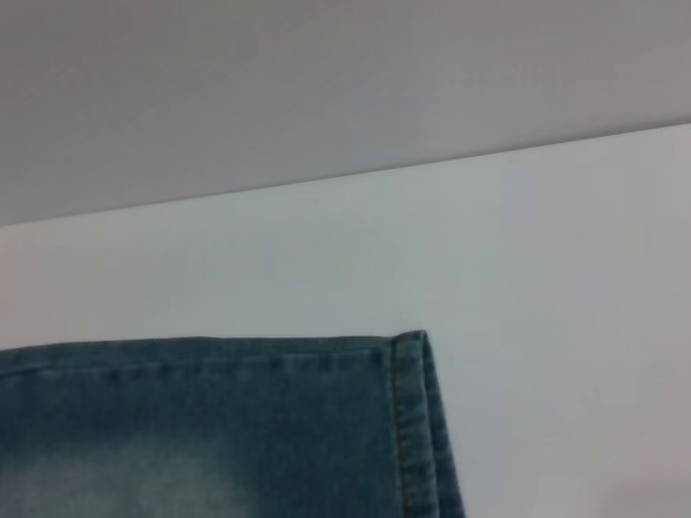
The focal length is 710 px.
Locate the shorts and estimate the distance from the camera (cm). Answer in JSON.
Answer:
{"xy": [412, 438], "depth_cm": 34.0}

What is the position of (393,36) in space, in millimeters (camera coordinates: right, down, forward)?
(28, -129, 415)

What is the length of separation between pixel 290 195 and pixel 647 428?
0.866ft

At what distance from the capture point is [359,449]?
34.2 cm

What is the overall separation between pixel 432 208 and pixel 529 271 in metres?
0.080

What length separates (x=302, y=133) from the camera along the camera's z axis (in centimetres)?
46.2

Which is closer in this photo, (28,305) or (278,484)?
(278,484)

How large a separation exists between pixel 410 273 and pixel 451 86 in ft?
0.399

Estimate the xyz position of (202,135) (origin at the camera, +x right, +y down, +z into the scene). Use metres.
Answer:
(-0.092, -0.079, 0.458)

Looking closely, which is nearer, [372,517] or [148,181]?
[372,517]

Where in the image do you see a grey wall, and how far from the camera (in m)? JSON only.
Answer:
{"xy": [326, 74], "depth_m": 0.432}

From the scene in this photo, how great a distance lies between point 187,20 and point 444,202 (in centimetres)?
18.6

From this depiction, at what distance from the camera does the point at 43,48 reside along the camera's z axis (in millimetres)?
408

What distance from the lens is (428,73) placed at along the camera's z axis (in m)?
0.433

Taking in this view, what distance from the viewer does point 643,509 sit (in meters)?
0.304

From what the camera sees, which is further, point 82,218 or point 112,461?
point 82,218

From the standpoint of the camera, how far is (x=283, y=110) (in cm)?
44.9

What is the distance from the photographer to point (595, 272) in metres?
0.392

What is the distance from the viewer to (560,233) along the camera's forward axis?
16.39 inches
